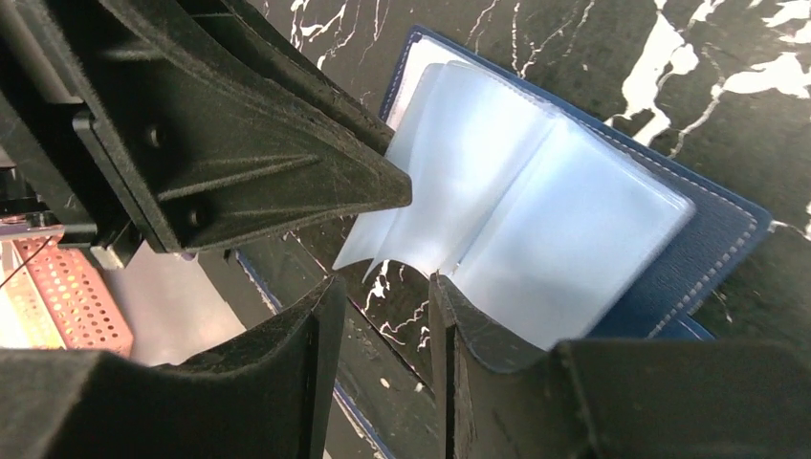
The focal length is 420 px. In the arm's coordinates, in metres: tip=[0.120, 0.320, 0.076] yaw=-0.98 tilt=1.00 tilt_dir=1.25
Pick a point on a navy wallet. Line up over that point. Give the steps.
Navy wallet: pixel (725, 229)
Where the gripper would land: (460, 261)
Error right in the picture: about 0.090 m
Error up in the picture: about 0.021 m
Picture right, in the arm's axes = (cos(yaw), sin(yaw)) = (cos(-0.98), sin(-0.98)) = (0.557, -0.830)
Picture up, in the arm's axes = (-sin(yaw), cos(yaw)) = (0.830, 0.557)
Move = error right * picture right + error up * picture up = 0.090 * (0.557, -0.830) + 0.021 * (0.830, 0.557) = (0.068, -0.063) m
Goal = tip + move = (0.120, 0.320) + (0.068, -0.063) = (0.188, 0.257) m
Length of the move = sqrt(0.068^2 + (-0.063)^2) = 0.093 m
Lined up before moving (within 0.02 m)? 0.093 >= 0.02, so no
